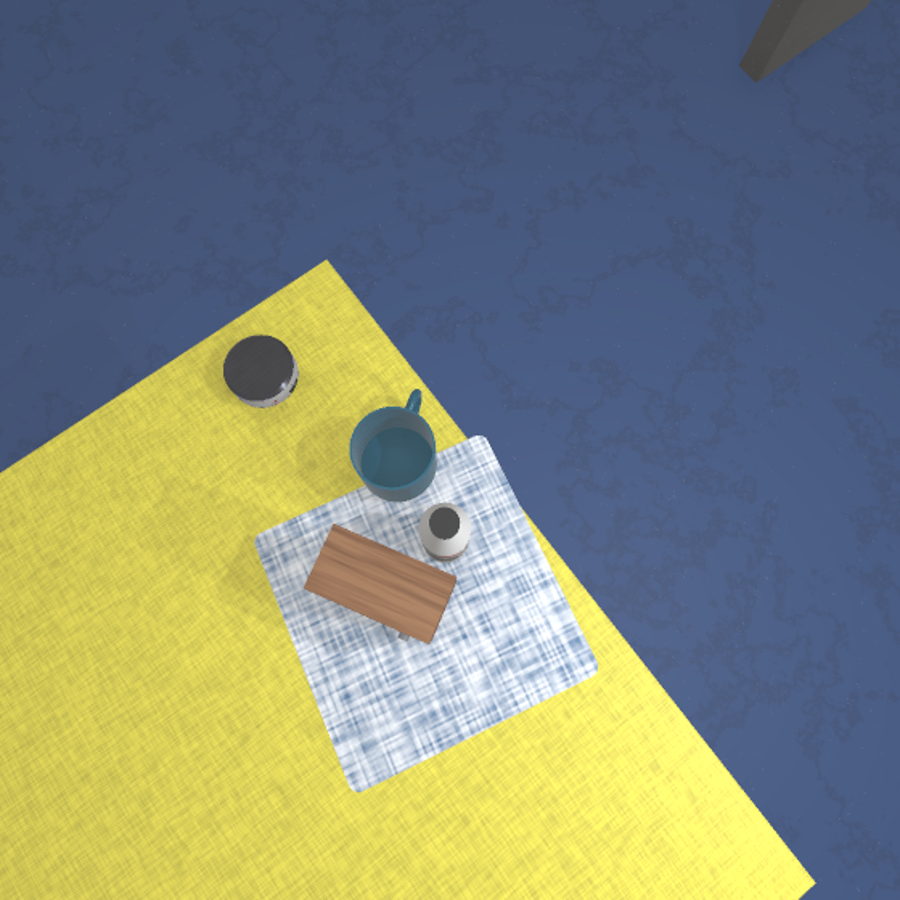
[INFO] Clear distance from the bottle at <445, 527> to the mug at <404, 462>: 3.4 centimetres
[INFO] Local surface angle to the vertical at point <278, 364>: 90 deg
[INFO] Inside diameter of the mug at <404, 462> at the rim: 8.9 centimetres
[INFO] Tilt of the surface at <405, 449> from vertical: 90 deg
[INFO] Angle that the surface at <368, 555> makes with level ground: 0 deg
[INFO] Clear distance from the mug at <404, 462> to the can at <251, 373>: 11.3 centimetres
